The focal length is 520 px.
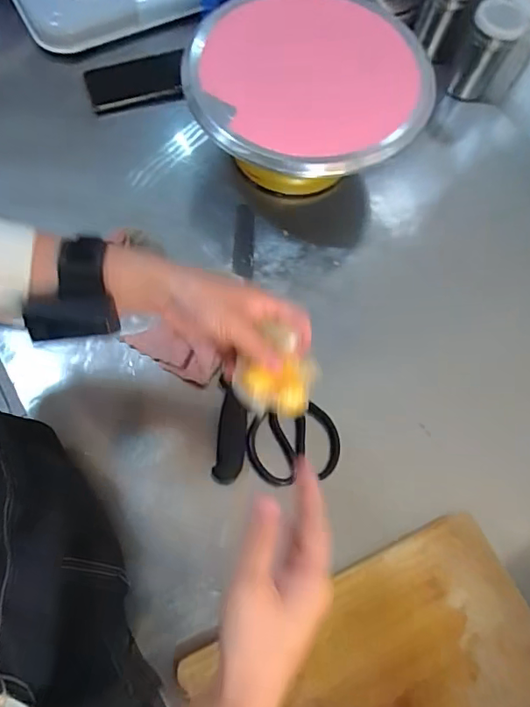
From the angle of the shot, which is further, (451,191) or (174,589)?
(451,191)

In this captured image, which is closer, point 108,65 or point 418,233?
point 108,65

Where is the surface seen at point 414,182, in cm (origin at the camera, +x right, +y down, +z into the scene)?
(25.6, -29.8, 95.8)

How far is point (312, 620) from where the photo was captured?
302mm

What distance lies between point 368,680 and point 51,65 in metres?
0.902

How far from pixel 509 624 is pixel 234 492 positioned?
11.76 inches

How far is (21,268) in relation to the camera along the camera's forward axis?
1.260ft

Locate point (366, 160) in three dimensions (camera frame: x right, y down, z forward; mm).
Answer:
(110, -215, 607)

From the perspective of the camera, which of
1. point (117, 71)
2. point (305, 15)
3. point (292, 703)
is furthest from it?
point (117, 71)

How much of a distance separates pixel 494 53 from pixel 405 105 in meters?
0.130

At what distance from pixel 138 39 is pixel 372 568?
0.796 m

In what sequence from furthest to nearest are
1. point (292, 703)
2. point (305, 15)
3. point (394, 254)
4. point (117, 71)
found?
point (394, 254) > point (117, 71) > point (305, 15) > point (292, 703)

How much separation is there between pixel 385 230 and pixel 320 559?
805mm

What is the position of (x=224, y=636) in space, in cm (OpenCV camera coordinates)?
(-2.5, 16.7, 29.6)

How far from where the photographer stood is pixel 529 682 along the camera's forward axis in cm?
51.2

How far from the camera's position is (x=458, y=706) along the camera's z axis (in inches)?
19.44

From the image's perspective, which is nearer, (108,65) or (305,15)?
(305,15)

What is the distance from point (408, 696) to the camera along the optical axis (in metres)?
0.490

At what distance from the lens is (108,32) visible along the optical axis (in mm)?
762

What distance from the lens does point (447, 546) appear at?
1.795 ft

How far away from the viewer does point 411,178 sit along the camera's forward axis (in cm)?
96.1

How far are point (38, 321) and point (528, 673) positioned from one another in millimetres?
555

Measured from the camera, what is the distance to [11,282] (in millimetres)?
381
